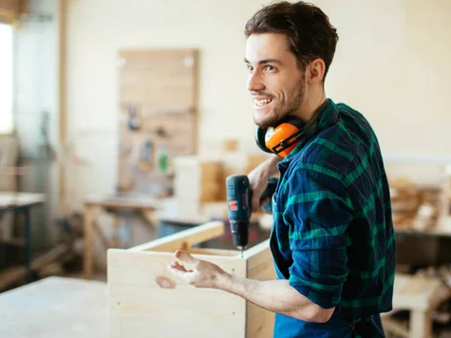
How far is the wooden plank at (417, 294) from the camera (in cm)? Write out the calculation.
Endpoints: (393, 290), (442, 290)
Physical span ≈ 30.3 cm
Span in pixels = 442 − 393 = 49 px
Focal length ≈ 640 px
Depth = focal length × physical span / span in pixels = 640 × 30.3 / 49 = 395.8 cm
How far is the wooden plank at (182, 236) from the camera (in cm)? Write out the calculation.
Endpoints: (133, 251), (223, 222)
Physical span ≈ 28.9 cm
Span in pixels = √((223 − 133)² + (251 − 222)²) = 95 px
Depth = focal length × physical span / span in pixels = 640 × 28.9 / 95 = 194.7 cm
